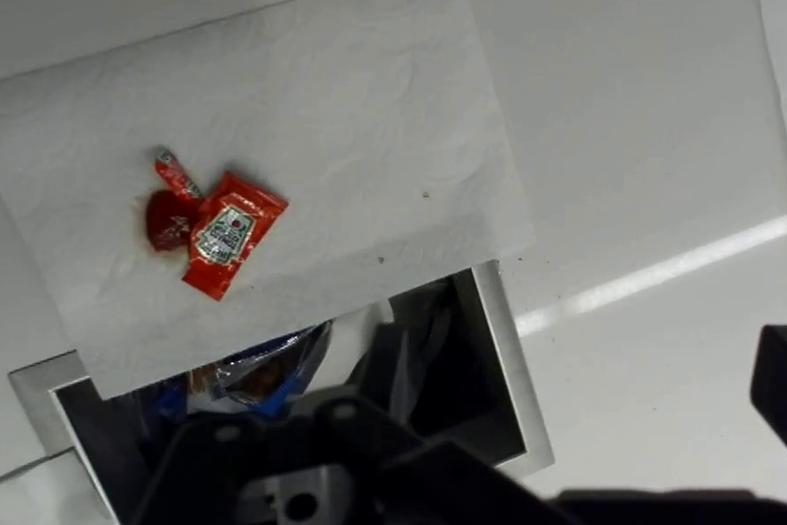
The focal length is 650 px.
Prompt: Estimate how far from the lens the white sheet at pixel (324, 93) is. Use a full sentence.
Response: Along the camera's viewing axis, the white sheet at pixel (324, 93) is 37.3 cm out.

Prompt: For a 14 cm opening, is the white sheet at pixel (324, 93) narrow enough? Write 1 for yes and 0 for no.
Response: 0

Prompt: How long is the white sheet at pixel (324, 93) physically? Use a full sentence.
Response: The object referred to as the white sheet at pixel (324, 93) is roughly 27.6 cm long.

